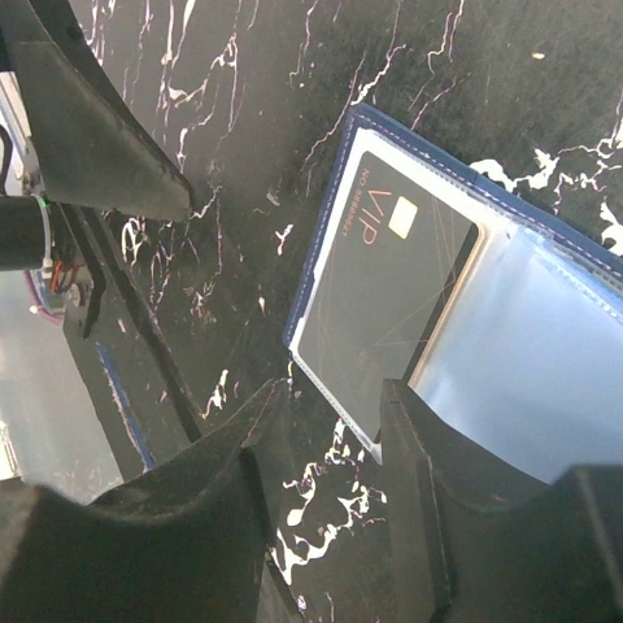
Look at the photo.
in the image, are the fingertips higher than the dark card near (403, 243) no
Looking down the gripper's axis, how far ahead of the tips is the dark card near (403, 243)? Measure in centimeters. 4.6
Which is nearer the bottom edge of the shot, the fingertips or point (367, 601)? point (367, 601)
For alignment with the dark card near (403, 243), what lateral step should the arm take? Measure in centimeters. right: 2.7
